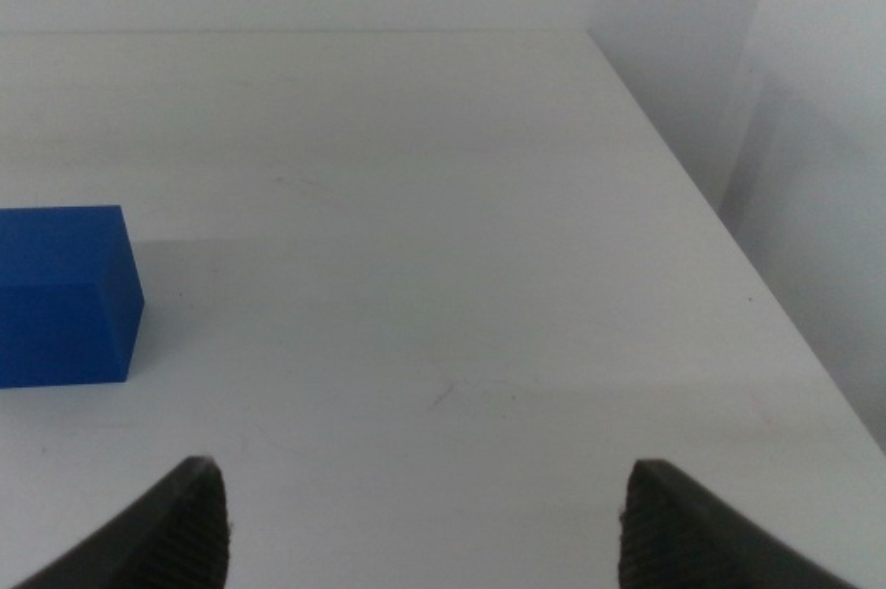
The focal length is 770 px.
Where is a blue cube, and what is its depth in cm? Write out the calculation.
Position in the image: (49, 297)
Endpoints: (42, 208), (50, 384)
Span in pixels = √((50 − 42)² + (384 − 208)²) = 176 px
True span ≈ 6.9 cm
Depth = focal length × true span ÷ span in pixels = 770 × 6.9 ÷ 176 = 30.2 cm
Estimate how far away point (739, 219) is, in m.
0.649
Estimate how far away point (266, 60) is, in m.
0.557
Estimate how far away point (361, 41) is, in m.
0.589
